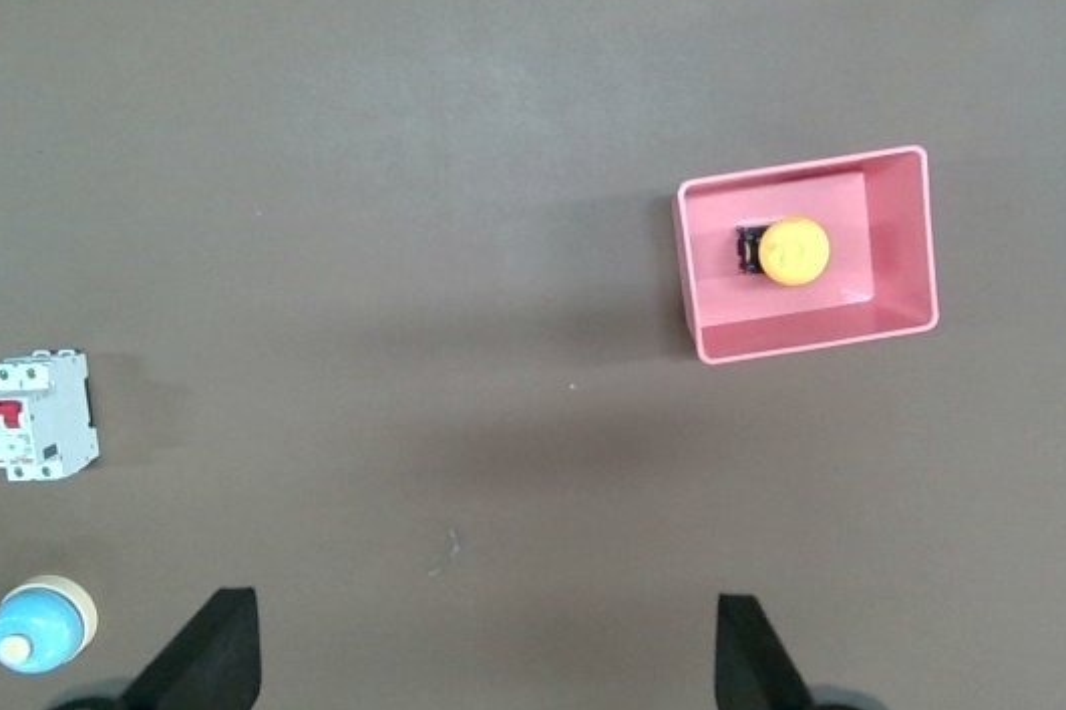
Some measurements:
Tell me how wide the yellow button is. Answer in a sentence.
The true width of the yellow button is 3.8 centimetres.
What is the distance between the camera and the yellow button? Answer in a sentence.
The camera depth at the yellow button is 43.6 centimetres.
